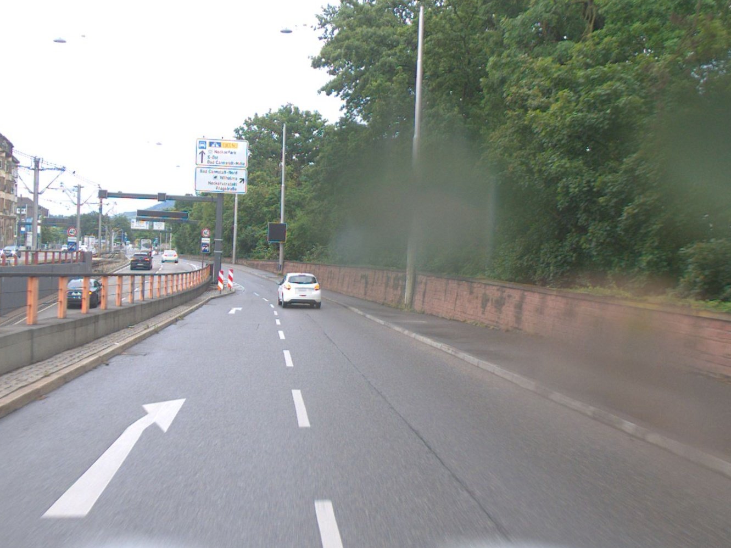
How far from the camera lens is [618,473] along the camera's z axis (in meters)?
7.07

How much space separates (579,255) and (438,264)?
13.3m

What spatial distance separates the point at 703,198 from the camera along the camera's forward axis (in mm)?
19050

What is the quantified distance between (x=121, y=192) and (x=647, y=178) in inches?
1566

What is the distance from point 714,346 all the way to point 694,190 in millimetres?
5237

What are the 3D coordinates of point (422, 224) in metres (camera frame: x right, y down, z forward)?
(2.77, -2.32, 43.40)

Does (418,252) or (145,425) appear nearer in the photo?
(145,425)

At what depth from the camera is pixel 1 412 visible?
29.0 ft

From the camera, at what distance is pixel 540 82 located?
24.6 metres

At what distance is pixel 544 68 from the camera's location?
22250 mm

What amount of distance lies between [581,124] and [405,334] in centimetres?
674

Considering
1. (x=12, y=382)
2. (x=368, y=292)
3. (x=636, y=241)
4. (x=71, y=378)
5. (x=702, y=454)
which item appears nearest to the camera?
(x=702, y=454)

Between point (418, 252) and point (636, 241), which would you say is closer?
point (636, 241)

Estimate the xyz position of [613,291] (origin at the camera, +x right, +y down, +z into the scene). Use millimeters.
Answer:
(5139, 355, 18648)

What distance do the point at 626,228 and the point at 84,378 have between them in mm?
11978

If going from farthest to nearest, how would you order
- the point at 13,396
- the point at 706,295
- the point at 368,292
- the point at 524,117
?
the point at 368,292 > the point at 524,117 > the point at 706,295 > the point at 13,396

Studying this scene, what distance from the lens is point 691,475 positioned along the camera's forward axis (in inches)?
280

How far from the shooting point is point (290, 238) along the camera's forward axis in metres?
78.6

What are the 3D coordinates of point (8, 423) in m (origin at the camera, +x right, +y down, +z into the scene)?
(-3.48, 1.39, 8.52)

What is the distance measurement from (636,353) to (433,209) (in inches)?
1138

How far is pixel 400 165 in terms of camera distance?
147ft

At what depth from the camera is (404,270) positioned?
125 ft
